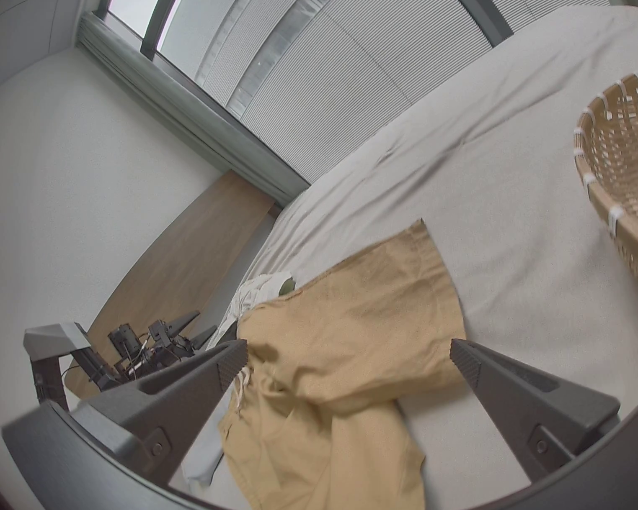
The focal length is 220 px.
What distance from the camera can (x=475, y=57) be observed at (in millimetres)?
594

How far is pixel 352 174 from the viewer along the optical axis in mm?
745

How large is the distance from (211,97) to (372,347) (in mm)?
1657

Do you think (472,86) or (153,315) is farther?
(153,315)

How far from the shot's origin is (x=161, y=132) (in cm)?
121.0

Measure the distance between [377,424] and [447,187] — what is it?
32.1 centimetres

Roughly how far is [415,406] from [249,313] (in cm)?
41.7

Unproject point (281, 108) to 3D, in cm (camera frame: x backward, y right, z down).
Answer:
(-109.4, -23.9, -83.5)

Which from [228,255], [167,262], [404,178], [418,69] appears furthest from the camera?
[228,255]

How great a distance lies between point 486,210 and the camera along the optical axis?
21.0 cm

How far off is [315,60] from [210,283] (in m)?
1.236

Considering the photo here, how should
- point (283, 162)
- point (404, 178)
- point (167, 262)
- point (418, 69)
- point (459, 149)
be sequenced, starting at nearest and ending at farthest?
1. point (459, 149)
2. point (404, 178)
3. point (418, 69)
4. point (167, 262)
5. point (283, 162)

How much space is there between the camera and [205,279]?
1043mm

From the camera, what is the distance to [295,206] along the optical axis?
48.38 inches

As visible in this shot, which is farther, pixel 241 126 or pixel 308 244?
pixel 241 126

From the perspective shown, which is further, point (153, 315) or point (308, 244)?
point (153, 315)

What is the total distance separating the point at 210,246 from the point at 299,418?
1.060 metres

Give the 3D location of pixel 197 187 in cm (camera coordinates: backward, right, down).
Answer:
(-127.3, -78.7, -41.3)

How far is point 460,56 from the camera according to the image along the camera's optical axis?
614 millimetres

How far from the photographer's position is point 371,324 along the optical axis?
0.263 metres

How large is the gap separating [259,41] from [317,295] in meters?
1.309

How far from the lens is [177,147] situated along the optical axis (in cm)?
126.5

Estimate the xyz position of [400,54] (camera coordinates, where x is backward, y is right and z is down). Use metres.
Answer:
(-0.710, 0.350, -0.923)
